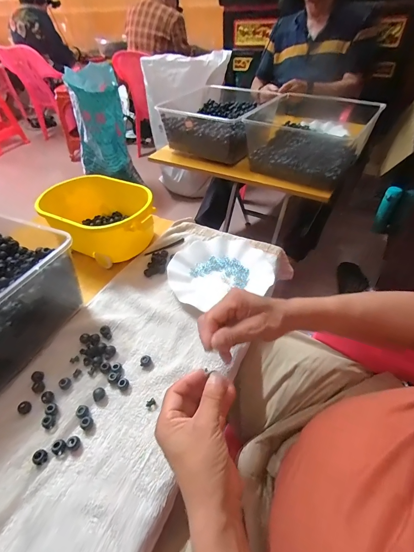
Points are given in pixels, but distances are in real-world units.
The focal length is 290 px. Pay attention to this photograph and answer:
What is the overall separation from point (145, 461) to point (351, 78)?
153.7 centimetres

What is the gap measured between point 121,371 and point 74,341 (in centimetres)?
9.8

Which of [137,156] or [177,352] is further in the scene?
[137,156]

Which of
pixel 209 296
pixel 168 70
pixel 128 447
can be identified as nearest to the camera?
pixel 128 447

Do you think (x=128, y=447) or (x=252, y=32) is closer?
(x=128, y=447)

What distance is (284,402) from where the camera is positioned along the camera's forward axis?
1.397ft

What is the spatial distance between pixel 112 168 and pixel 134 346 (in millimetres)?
1387

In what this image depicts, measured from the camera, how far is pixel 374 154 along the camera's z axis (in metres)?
1.545

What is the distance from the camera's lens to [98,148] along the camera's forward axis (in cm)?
147.9

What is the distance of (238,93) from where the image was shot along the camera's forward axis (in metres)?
1.032

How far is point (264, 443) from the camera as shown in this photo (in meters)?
0.386

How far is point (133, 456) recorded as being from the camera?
34.2 centimetres

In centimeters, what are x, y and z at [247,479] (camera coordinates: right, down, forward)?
(5.0, 25.2, 35.6)

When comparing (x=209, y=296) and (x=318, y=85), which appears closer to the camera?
(x=209, y=296)

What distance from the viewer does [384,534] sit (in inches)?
8.43

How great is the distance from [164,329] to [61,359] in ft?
0.514

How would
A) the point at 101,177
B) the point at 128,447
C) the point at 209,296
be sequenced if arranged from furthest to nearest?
the point at 101,177 → the point at 209,296 → the point at 128,447

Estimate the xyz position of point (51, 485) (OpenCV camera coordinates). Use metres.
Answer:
(-0.175, 0.235, 0.324)

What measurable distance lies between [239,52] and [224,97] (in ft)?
2.322

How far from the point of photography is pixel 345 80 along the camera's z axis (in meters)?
1.222

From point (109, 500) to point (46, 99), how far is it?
2.815 metres

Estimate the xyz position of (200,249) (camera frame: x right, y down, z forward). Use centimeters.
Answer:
(-1.3, -5.4, 57.7)

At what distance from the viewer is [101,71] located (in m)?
1.426
